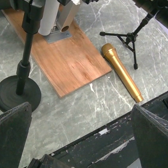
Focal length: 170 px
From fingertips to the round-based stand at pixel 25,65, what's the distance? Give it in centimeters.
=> approx 20.9 centimeters
